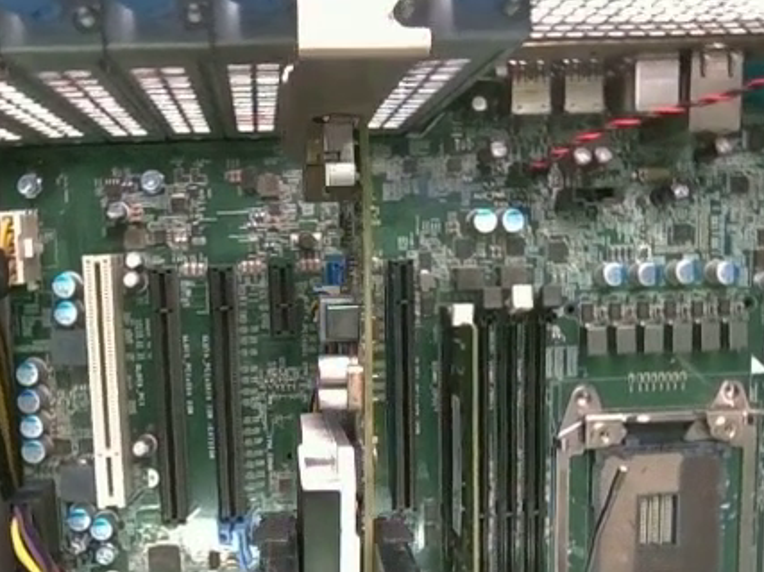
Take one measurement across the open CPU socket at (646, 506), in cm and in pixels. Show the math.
Physical size ≈ 7.3 cm
Endpoints: (564, 507), (753, 505)
Apparent size = √((753 − 564)² + (507 − 505)²) = 189 px
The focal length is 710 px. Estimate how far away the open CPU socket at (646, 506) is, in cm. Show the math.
Distance = focal length × physical size ÷ apparent size = 710 × 7.3 ÷ 189 = 27.4 cm
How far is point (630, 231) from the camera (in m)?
0.25
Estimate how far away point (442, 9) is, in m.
0.14
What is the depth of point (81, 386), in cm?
25.2
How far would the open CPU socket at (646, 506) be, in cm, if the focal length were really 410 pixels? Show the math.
Distance = focal length × physical size ÷ apparent size = 410 × 7.3 ÷ 189 = 15.8 cm
